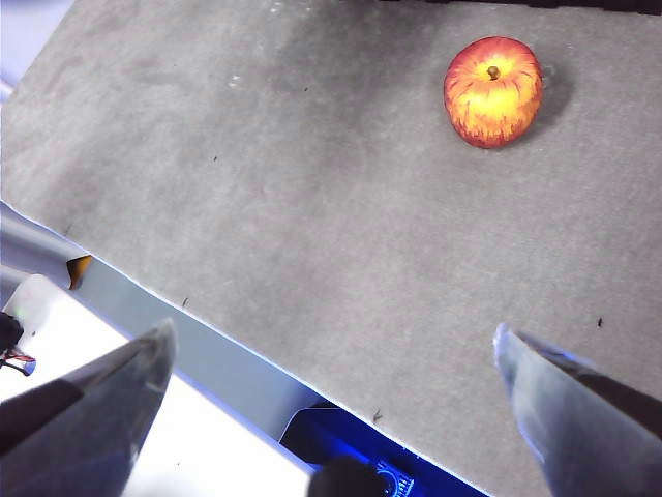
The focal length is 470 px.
Q1. Hey, how wide's the apple (centimeters)?
A1. ~6.9 centimeters

Q2. In this picture, how far from the camera is the apple (centimeters)?
A2. ~32.3 centimeters

